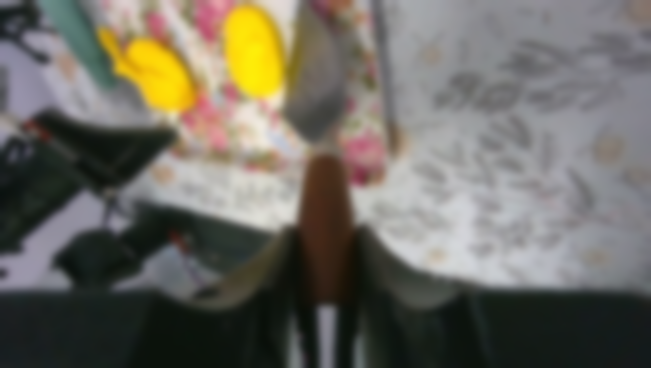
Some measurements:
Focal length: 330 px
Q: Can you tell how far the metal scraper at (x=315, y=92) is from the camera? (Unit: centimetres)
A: 19.5 cm.
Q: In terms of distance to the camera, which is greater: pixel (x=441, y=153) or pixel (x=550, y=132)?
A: Pixel (x=441, y=153).
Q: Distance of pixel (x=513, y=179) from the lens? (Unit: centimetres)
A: 19.4 cm.
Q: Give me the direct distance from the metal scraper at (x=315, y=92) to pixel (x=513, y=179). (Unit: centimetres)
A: 12.8 cm.
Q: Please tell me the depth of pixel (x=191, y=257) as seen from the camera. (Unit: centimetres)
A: 57.6 cm.
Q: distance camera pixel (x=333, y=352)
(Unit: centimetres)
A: 10.0 cm.
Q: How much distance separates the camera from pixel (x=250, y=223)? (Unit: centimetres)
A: 40.2 cm.
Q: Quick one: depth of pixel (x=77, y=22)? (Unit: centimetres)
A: 37.6 cm.
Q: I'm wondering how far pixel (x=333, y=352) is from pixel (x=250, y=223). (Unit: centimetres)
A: 31.7 cm.
